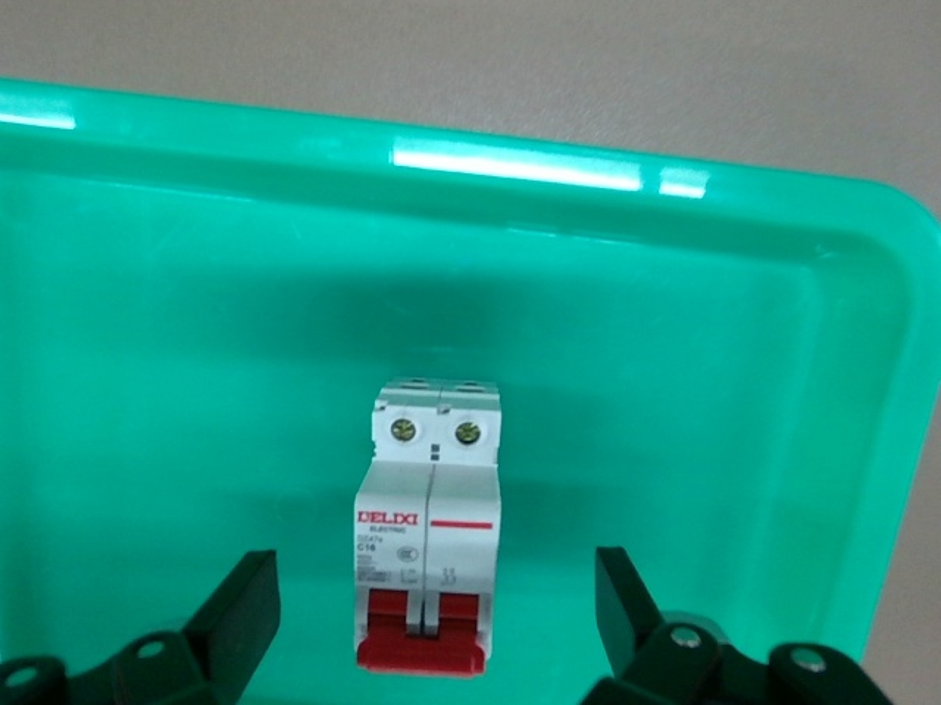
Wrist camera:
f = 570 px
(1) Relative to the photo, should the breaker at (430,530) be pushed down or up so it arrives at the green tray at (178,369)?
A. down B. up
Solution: B
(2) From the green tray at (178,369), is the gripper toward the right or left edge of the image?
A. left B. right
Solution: B
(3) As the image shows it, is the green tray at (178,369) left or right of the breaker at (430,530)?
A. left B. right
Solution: A
